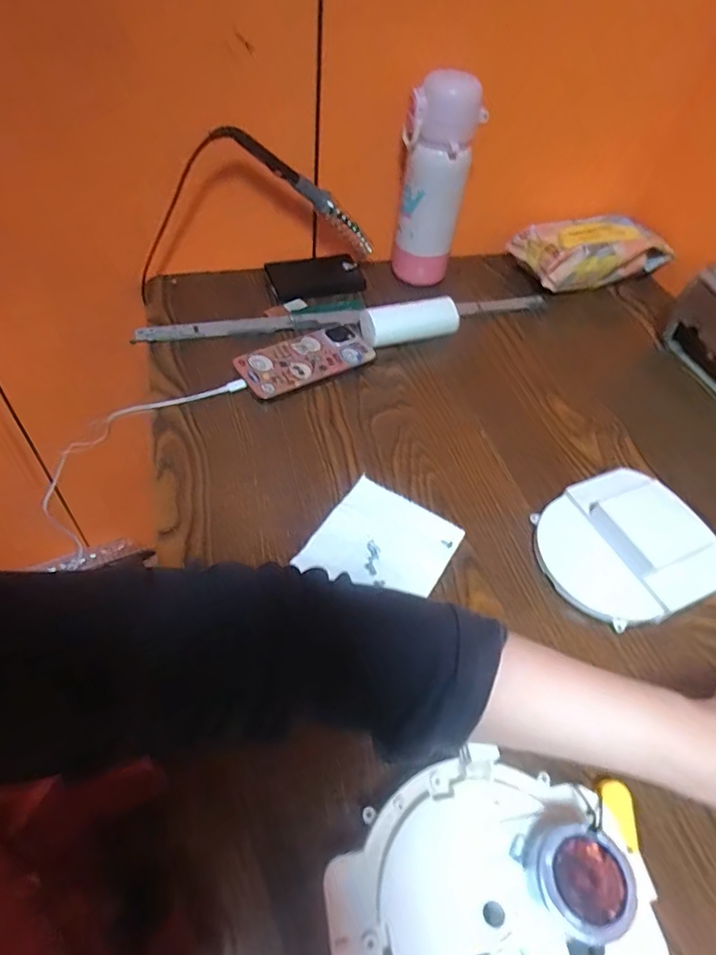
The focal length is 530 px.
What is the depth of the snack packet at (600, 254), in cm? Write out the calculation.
Edge pixels: (518, 263), (667, 244)
Actual size ≈ 19.9 cm
Apparent size = sqrt((667 - 518)^2 + (263 - 244)^2) = 150 px
Distance = focal length * actual size / apparent size = 530 * 19.9 / 150 = 70.3 cm
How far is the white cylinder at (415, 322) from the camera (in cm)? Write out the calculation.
Edge pixels: (360, 330), (459, 314)
Actual size ≈ 11.2 cm
Apparent size = sqrt((459 - 360)^2 + (330 - 314)^2) = 100 px
Distance = focal length * actual size / apparent size = 530 * 11.2 / 100 = 59.4 cm
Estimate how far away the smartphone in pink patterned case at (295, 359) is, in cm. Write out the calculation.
Edge pixels: (244, 382), (364, 339)
Actual size ≈ 13.7 cm
Apparent size = sqrt((364 - 244)^2 + (382 - 339)^2) = 127 px
Distance = focal length * actual size / apparent size = 530 * 13.7 / 127 = 57.2 cm
